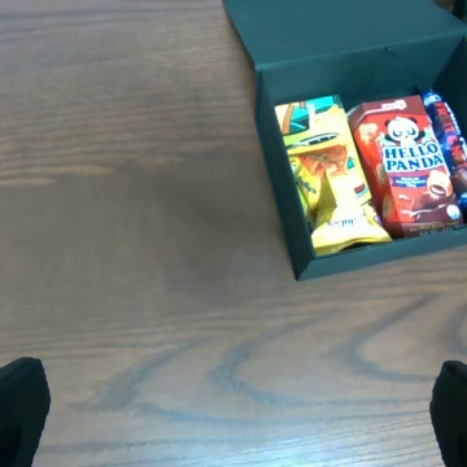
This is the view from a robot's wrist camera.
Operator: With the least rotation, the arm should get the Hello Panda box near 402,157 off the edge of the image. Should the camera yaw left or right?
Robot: Left.
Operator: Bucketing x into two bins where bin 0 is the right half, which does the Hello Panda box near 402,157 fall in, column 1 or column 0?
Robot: Column 0.
